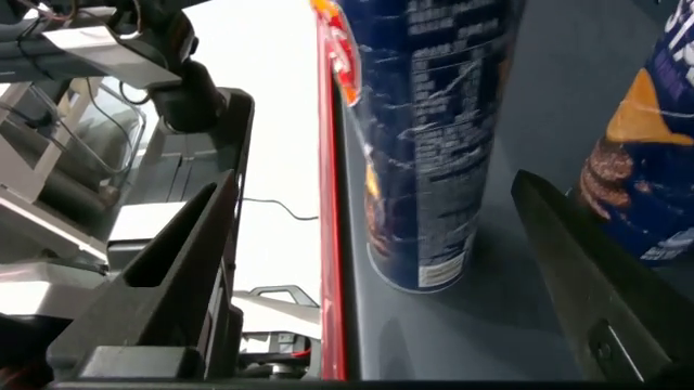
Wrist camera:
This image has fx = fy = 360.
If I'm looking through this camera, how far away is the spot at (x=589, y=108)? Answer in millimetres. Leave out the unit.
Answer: 290
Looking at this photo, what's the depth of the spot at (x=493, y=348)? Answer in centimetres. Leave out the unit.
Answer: 20.1
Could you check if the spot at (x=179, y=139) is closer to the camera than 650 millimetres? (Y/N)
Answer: Y
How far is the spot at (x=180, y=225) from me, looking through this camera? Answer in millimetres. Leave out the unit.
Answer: 100
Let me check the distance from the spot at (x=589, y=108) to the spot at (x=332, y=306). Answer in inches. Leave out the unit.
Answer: 10.2
